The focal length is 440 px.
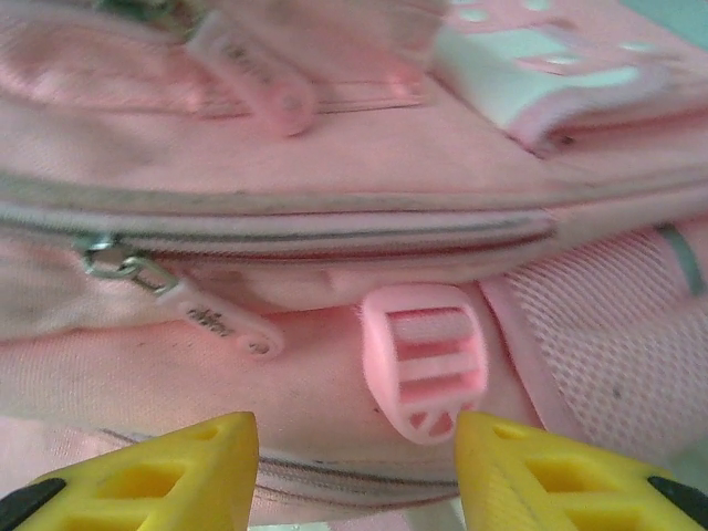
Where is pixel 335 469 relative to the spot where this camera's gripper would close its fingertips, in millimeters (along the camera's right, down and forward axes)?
(-6, 19, 24)

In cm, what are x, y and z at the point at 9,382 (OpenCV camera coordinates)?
(-7.8, 2.5, 9.7)

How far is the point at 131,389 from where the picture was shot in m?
0.101

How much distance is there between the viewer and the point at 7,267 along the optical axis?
8.5cm

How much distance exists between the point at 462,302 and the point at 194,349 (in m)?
0.069

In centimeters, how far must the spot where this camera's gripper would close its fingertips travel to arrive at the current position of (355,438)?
2.4

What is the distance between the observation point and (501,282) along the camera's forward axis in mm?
127

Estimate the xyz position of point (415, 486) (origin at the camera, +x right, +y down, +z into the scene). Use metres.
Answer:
(0.018, 0.062, 0.125)

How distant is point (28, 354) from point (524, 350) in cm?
12.5

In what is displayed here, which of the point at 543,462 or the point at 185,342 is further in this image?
the point at 185,342

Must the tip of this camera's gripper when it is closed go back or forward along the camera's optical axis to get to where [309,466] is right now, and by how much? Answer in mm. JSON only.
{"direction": "forward", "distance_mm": 22}

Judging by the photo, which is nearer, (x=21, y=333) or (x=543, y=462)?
(x=543, y=462)

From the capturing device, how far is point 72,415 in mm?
100

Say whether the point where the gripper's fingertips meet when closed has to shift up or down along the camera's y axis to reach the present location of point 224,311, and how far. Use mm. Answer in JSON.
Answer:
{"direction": "up", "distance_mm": 26}

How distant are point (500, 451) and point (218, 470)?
0.046m

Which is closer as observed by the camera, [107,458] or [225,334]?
[107,458]

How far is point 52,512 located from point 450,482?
0.340ft

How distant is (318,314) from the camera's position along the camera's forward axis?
0.376 ft

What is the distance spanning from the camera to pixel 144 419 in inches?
4.06

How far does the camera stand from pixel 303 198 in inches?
3.77

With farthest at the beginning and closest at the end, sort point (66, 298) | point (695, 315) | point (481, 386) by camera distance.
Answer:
point (695, 315) > point (481, 386) > point (66, 298)

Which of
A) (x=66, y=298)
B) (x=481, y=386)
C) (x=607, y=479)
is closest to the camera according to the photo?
(x=607, y=479)

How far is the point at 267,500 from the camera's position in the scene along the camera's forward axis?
0.113 m

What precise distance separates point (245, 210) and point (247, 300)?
22mm

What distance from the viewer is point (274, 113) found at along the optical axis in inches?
4.15

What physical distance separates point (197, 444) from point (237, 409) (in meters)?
0.033

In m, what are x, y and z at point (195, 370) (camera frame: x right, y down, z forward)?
(-0.038, 0.024, 0.105)
